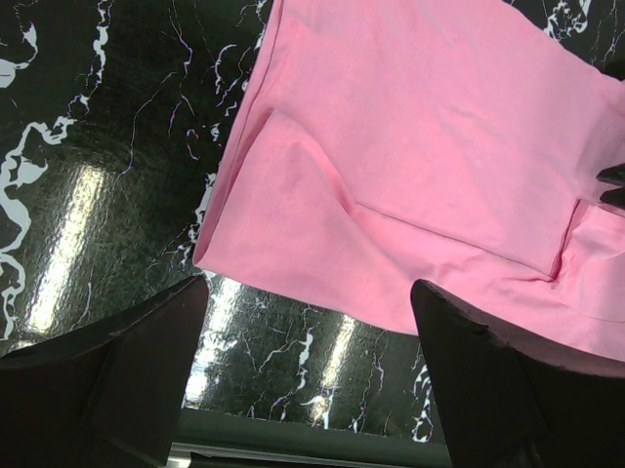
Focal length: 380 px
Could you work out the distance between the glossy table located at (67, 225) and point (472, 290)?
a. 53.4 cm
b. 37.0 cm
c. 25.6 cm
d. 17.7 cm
b
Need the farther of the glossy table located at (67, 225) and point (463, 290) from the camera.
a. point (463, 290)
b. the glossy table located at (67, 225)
a
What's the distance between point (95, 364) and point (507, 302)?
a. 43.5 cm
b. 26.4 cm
a
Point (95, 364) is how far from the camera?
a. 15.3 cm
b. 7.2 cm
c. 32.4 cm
b
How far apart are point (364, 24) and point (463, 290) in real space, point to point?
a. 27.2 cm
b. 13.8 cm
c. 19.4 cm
a
